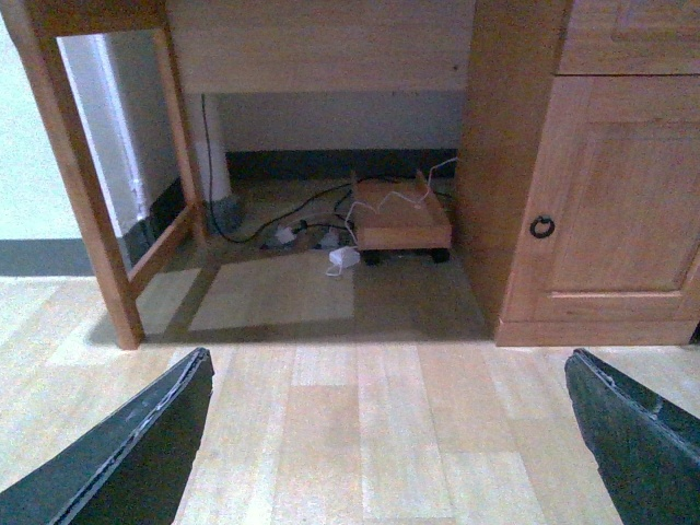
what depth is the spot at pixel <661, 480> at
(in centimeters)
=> About 7.4 centimeters.
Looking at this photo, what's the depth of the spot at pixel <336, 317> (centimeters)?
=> Roughly 99.8 centimeters.
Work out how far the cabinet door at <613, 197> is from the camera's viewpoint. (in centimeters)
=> Close to 73.7 centimeters.
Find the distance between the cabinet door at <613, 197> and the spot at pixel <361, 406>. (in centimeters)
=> About 56.8 centimeters apart.
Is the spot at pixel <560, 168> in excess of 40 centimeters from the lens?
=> Yes
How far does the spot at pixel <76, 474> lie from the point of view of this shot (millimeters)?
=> The camera is 63 millimeters from the spot at pixel <76, 474>.
